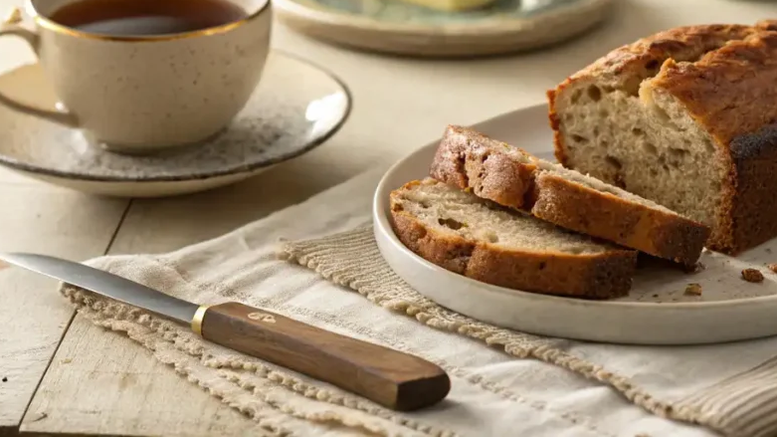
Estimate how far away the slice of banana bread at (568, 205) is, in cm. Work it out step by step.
Edge pixels: (437, 149), (701, 252)
Real span ≈ 10.6 cm
Span in pixels = sqrt((701 - 437)^2 + (252 - 149)^2) = 283 px
Focal length ≈ 2610 px
Distance = focal length * real span / span in pixels = 2610 * 10.6 / 283 = 97.8 cm
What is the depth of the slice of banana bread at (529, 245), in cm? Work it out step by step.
Edge pixels: (389, 204), (630, 290)
Real span ≈ 9.4 cm
Span in pixels = sqrt((630 - 389)^2 + (290 - 204)^2) = 256 px
Distance = focal length * real span / span in pixels = 2610 * 9.4 / 256 = 95.8 cm
